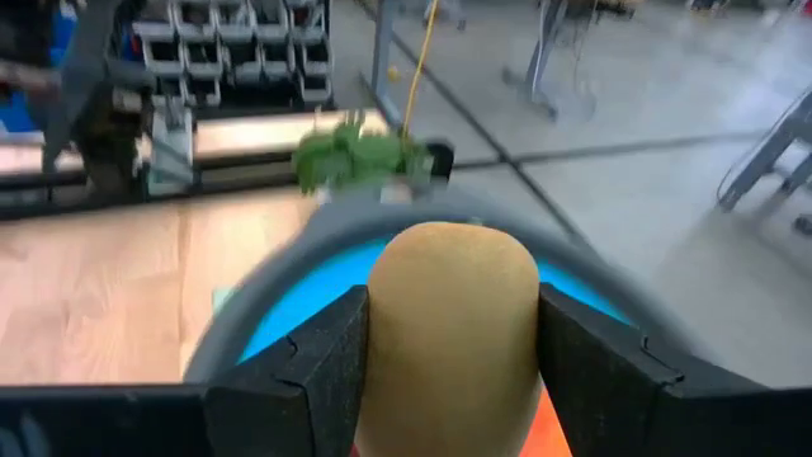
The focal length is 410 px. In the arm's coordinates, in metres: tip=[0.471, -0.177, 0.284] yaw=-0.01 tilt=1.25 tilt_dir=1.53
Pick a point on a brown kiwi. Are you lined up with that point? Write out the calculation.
Brown kiwi: pixel (453, 331)
Spot straight below the gripper: (447, 301)
Gap right in the picture ≈ -0.002 m
Gap up in the picture ≈ -0.017 m
Picture right, in the arm's axes = (cos(yaw), sin(yaw)) = (cos(-0.01), sin(-0.01)) = (1.000, -0.010)
Picture up, in the arm's axes = (-sin(yaw), cos(yaw)) = (0.010, 1.000)
Move = gap right × picture right + gap up × picture up = -0.002 × (1.000, -0.010) + (-0.017) × (0.010, 1.000) = (-0.002, -0.017) m
Target = tip + move = (0.471, -0.177) + (-0.002, -0.017) = (0.469, -0.194) m
Distance to move = √((-0.002)² + (-0.017)²) = 0.017 m
Lined up (within 0.02 m)? 0.017 < 0.02, so yes
